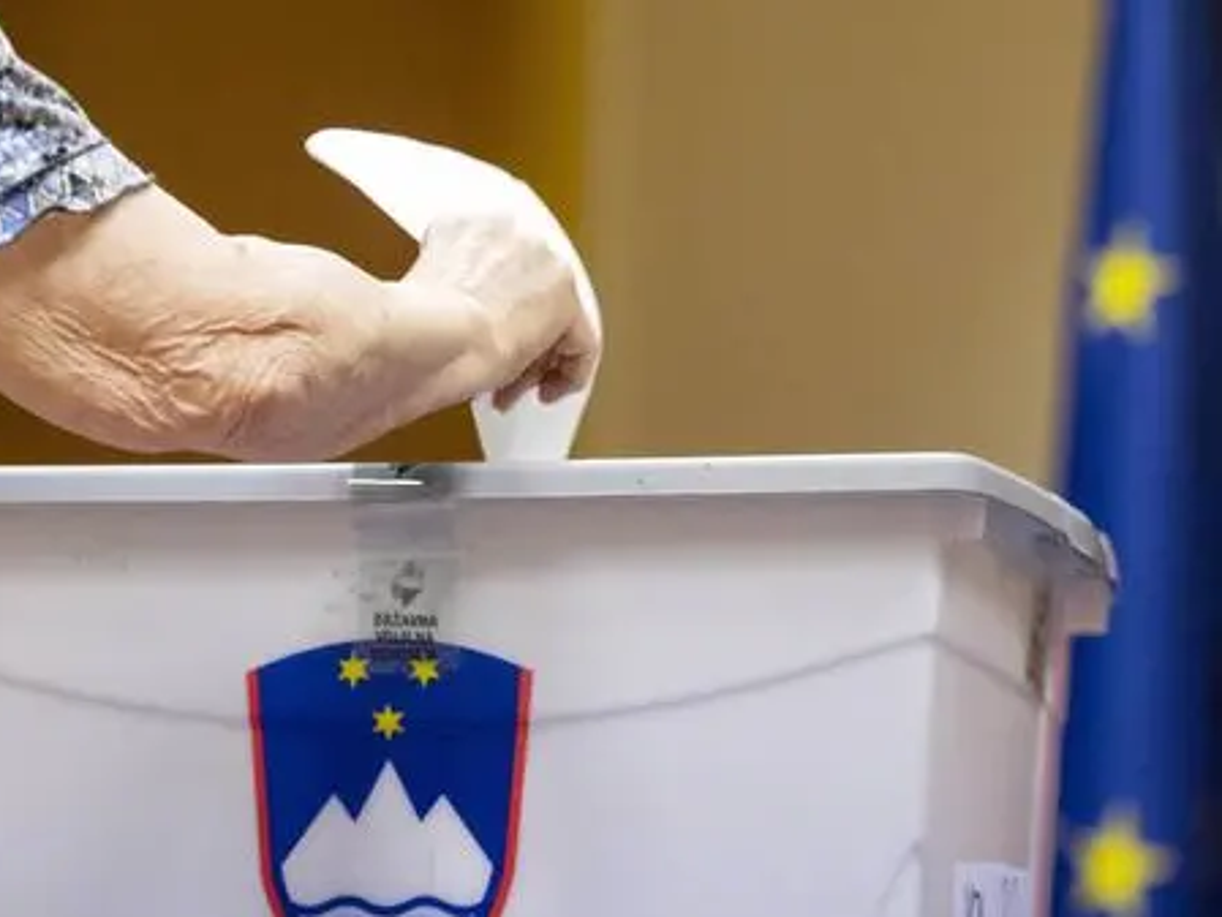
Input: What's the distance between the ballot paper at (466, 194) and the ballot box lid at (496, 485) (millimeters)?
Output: They're about 142 mm apart.
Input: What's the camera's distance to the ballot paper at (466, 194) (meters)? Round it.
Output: I'd estimate 1.47 m.
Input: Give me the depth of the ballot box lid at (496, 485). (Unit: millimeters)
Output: It's 1414 mm away.
